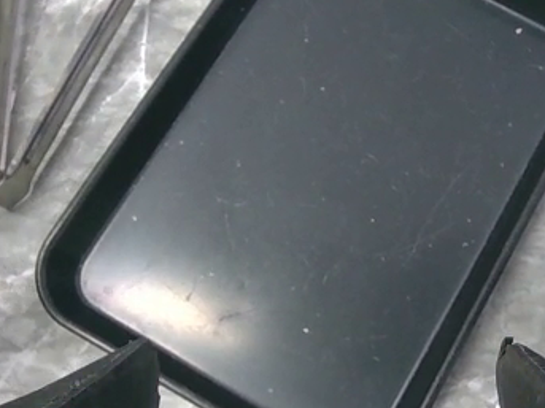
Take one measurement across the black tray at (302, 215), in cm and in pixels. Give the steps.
Actual size ≈ 23.8 cm
Edges: (166, 71), (501, 268)
Apparent size = sqrt((501 - 166)^2 + (268 - 71)^2) = 389 px
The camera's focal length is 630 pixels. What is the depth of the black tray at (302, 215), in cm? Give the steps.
Distance from the camera = focal length * actual size / apparent size = 630 * 23.8 / 389 = 38.5 cm
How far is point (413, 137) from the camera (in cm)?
40.7
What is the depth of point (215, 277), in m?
0.38
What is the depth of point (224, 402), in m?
0.36
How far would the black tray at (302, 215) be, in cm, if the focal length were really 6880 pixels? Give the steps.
Distance from the camera = focal length * actual size / apparent size = 6880 * 23.8 / 389 = 420.9 cm
